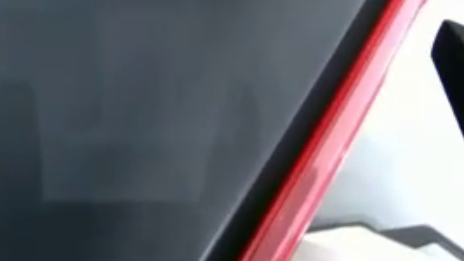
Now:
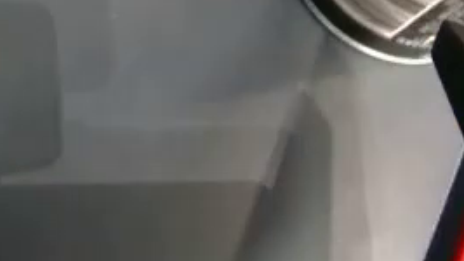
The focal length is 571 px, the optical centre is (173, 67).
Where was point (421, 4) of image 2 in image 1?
out of view
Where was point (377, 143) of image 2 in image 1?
[274, 28]
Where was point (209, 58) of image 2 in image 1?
out of view
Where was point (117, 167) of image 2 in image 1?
[99, 25]
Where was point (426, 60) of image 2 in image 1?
out of view
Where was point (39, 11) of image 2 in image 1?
out of view
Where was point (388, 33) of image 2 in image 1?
out of view
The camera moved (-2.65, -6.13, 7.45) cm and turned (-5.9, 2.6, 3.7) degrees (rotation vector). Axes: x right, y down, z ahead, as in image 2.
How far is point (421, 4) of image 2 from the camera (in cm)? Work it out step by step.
In image 1: out of view, so can't triangulate
Depth by eye ≈ 13.5 cm
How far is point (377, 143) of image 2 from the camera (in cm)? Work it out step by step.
In image 1: (274, 28)
Lens distortion: small
Corrected for the turn = (274, 28) rotated by (5.9, -2.6, -3.7) degrees = (244, -37)
Disparity in y = -37 - 143 = -180 px
Pixels from centre = -37 - 67 = -104 px
Depth = (focal length × move down - pixels from centre × move ahead) / disparity = (571 × (-6.13) - (-104) × 7.45) / (-180) = (-3500.23 - (-774.8)) / (-180) = -2725.43 / (-180) = 15.1 cm
